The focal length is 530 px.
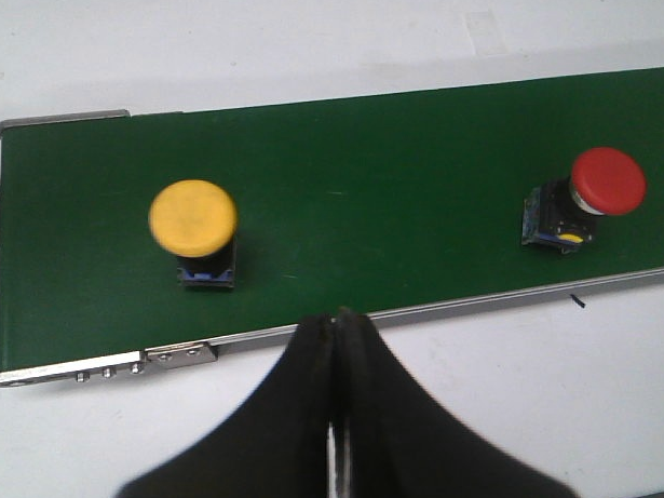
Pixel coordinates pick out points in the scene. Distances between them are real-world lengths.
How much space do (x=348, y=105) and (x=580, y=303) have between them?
0.232 m

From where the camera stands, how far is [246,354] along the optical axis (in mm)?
372

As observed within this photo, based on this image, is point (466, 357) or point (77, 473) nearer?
point (77, 473)

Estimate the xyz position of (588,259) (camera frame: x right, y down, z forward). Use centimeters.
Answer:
(16.5, 0.7, 34.3)

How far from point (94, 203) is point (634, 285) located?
396 millimetres

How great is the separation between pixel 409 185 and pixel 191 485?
302 millimetres

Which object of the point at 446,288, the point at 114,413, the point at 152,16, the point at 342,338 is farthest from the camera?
the point at 152,16

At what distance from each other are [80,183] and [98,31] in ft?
0.601

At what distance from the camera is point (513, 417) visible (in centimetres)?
37.7

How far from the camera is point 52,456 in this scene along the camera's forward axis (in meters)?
0.338

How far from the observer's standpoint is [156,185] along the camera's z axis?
326 mm

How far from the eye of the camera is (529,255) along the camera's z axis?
1.112 ft

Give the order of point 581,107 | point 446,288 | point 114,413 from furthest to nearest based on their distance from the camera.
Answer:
point 581,107, point 114,413, point 446,288

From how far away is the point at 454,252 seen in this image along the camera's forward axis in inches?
13.16

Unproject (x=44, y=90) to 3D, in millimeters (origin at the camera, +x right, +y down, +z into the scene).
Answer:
(-223, -123, 411)

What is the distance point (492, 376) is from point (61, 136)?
330 millimetres

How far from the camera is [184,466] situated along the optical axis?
0.208 ft

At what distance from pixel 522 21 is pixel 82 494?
0.514 meters

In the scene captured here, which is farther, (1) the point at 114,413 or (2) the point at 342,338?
(1) the point at 114,413

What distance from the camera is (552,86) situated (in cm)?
38.2

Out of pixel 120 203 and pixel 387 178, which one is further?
pixel 387 178

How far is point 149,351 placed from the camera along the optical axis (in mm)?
297

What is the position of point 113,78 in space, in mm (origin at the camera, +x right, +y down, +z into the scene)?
(-174, -136, 422)
